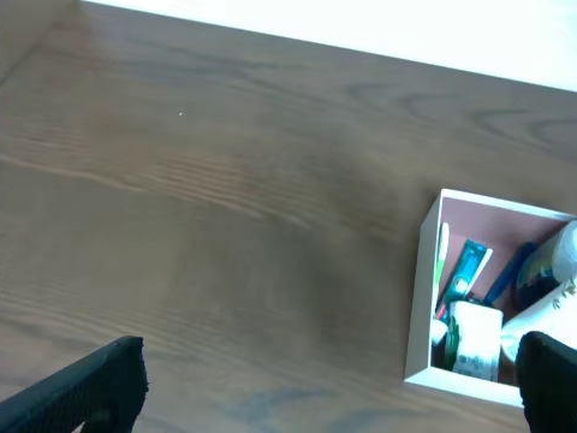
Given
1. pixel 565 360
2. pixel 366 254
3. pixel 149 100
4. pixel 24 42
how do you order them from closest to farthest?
1. pixel 565 360
2. pixel 366 254
3. pixel 149 100
4. pixel 24 42

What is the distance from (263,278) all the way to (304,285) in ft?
0.16

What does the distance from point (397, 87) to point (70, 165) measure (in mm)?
492

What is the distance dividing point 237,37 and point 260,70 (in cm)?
9.1

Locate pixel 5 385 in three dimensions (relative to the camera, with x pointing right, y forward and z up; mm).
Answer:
(-286, 420, -172)

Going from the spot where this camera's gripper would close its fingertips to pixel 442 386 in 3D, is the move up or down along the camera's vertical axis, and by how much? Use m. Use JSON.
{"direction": "down", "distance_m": 0.139}

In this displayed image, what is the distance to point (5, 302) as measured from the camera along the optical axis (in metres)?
0.46

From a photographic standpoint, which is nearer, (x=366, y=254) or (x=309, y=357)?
(x=309, y=357)

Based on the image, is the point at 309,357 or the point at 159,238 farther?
the point at 159,238

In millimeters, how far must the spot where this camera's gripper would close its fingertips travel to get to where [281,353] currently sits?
348

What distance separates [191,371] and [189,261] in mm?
125

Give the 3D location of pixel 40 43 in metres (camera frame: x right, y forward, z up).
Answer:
(-0.406, 0.675, 0.284)

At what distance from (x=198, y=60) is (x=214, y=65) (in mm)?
28

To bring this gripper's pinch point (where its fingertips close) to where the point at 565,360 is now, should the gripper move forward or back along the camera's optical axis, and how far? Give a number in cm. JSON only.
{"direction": "back", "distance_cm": 2.4}

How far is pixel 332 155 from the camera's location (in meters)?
0.55

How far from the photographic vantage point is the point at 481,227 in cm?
44.9

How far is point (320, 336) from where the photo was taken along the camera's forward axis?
1.412ft

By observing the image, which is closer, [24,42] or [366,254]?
[366,254]

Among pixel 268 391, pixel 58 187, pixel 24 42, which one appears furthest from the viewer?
pixel 24 42

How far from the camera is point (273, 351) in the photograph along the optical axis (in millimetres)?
425

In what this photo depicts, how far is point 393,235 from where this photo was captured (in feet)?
1.60

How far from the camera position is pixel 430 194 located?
514 mm

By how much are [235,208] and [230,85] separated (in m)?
0.22

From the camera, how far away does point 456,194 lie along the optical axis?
1.353ft

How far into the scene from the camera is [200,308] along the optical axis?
0.45m

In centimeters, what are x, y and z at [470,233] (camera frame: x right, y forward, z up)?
(22.8, 46.8, -2.2)

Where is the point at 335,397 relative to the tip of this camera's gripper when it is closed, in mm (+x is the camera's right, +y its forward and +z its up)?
(42, 305, -154)
